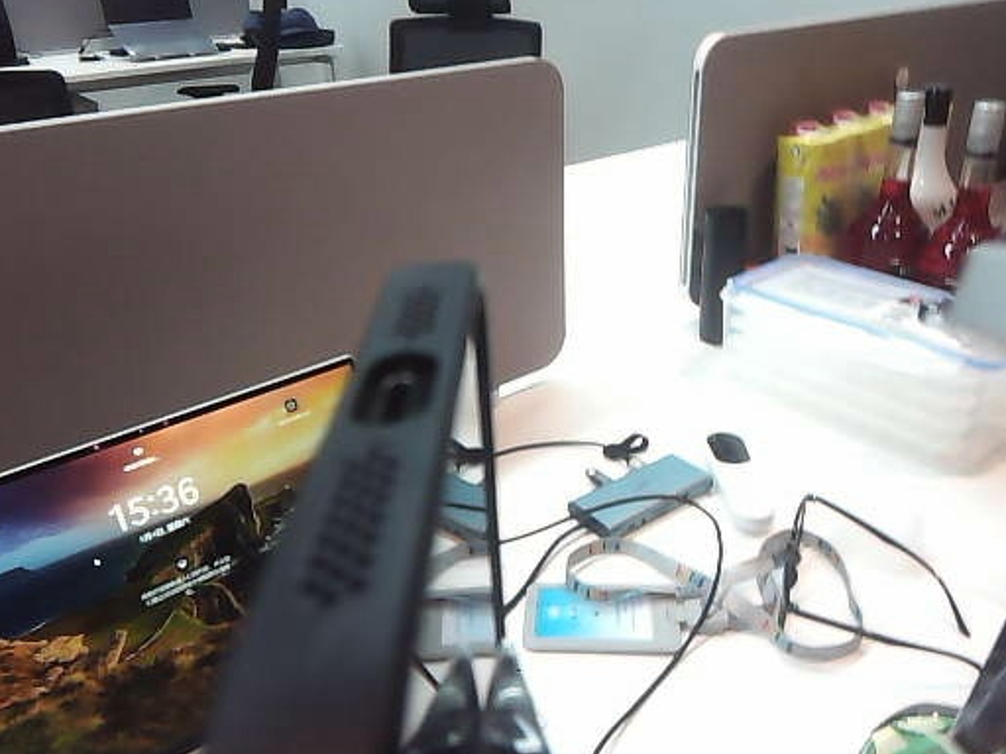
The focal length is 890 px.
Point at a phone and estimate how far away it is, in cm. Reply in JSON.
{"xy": [566, 619], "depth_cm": 63.8}
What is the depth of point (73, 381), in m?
0.652
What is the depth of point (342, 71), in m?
4.619
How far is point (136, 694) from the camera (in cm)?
52.6
